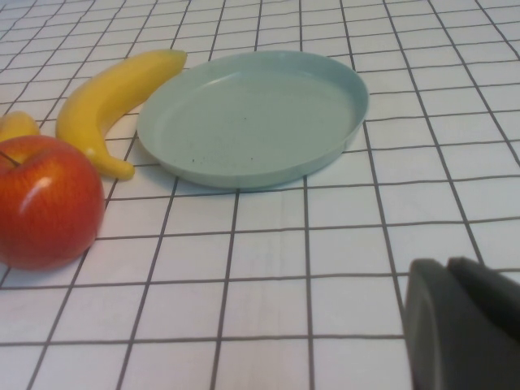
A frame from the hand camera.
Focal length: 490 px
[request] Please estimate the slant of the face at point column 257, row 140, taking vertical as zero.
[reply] about 89 degrees
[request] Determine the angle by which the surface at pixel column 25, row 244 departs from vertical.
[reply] about 5 degrees
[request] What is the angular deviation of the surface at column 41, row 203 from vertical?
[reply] about 29 degrees
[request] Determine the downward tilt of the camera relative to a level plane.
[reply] about 41 degrees
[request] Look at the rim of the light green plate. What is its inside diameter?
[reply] about 0.176 m
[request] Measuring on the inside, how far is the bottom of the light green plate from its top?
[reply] about 0.015 m
